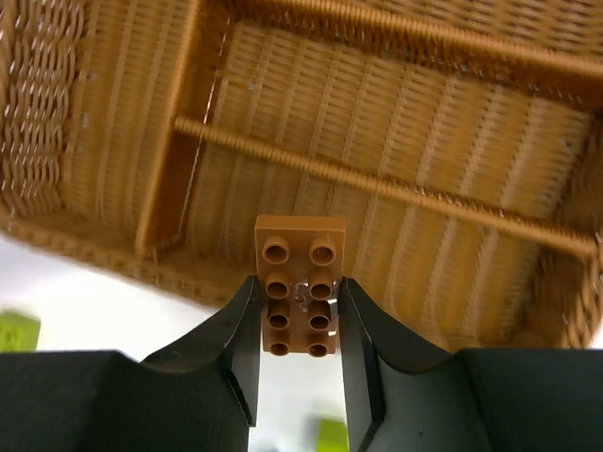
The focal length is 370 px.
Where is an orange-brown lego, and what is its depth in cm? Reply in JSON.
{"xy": [298, 249], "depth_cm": 12.9}
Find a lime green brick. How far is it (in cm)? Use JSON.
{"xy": [20, 329], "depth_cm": 30.9}
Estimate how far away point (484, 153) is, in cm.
25.0
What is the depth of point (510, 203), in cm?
25.3
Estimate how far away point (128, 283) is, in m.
0.306
